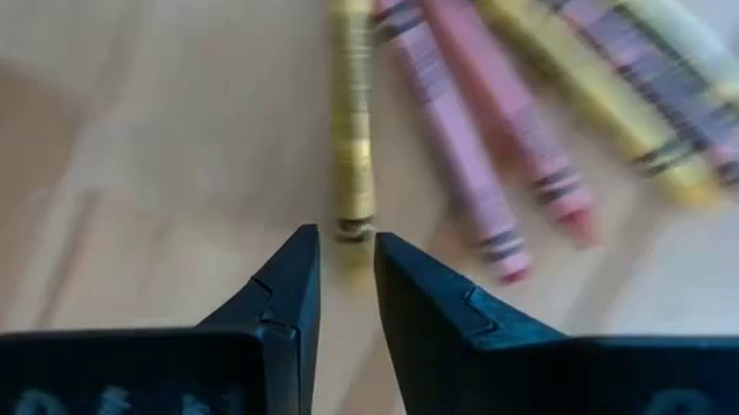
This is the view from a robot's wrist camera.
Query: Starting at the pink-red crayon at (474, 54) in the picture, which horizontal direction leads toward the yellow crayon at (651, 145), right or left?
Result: Right
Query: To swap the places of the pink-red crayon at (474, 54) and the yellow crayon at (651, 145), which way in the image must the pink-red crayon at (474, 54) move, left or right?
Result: Right
